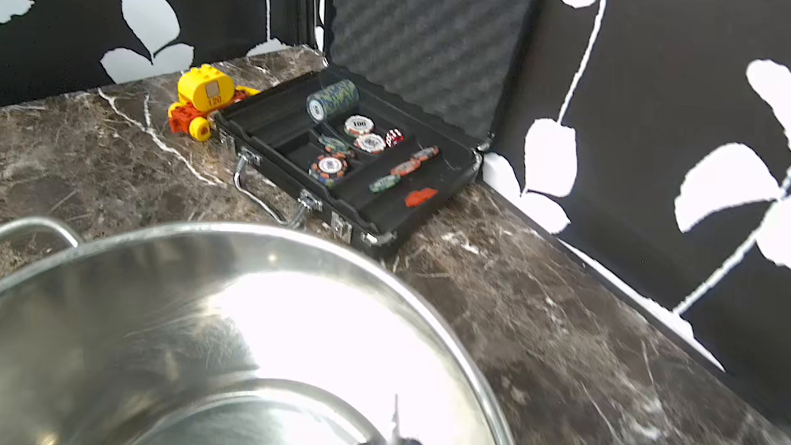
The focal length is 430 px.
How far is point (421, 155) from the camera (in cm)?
54.2
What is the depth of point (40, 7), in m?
0.579
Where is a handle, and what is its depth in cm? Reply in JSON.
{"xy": [305, 205], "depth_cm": 45.7}
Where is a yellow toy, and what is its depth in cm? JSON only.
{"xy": [207, 91], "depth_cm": 54.9}
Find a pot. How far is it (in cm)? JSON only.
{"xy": [42, 410], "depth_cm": 23.7}
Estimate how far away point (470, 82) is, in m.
0.522
